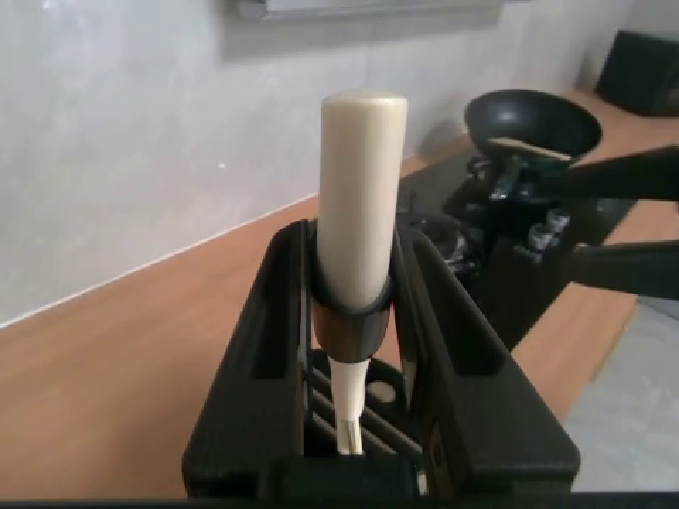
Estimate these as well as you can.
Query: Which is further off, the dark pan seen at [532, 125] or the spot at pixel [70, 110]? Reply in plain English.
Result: I'd go with the dark pan seen at [532, 125].
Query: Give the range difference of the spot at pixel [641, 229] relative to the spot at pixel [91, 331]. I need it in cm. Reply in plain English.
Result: The gap is 30.2 cm.
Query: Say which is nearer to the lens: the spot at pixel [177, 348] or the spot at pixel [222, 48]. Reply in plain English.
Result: The spot at pixel [177, 348] sits closer.
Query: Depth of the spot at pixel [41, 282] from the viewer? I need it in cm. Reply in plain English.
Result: It's about 64.3 cm away.
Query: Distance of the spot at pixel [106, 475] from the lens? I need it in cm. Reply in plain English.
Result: It's roughly 44.4 cm from the lens.
